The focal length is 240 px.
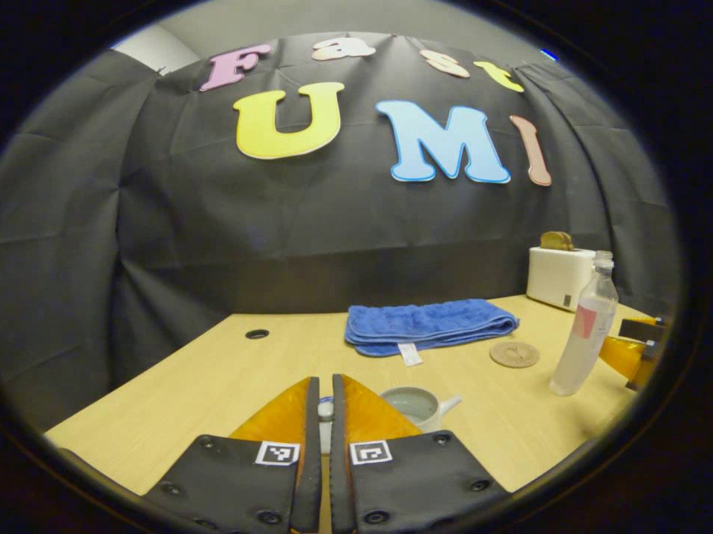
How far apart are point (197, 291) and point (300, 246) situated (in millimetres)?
372

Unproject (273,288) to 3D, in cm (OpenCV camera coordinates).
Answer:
(-23.2, 7.0, 63.7)

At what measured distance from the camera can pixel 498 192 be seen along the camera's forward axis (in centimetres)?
60.8

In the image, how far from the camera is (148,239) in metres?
0.55

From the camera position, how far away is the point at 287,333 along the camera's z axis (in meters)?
0.52

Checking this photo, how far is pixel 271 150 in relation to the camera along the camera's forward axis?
0.56 metres

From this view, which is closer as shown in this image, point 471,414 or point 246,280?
point 471,414

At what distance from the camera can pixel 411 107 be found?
0.57 meters

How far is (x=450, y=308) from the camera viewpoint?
52.9 cm

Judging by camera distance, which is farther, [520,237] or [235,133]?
[520,237]

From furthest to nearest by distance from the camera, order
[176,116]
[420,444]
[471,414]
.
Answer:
[176,116]
[471,414]
[420,444]

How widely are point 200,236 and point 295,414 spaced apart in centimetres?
66.7

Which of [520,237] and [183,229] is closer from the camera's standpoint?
[183,229]

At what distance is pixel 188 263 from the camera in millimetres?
584

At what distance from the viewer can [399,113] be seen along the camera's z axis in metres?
0.57

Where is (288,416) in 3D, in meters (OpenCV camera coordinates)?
(-0.027, 0.074, 0.082)

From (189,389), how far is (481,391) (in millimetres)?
433

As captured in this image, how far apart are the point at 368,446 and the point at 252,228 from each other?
0.63 m

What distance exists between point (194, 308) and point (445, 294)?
2.556 feet

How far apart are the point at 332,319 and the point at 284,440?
0.56m

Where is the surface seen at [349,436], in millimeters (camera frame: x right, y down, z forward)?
(0, 73, 69)

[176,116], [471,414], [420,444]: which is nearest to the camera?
[420,444]

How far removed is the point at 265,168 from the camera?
56.8 cm
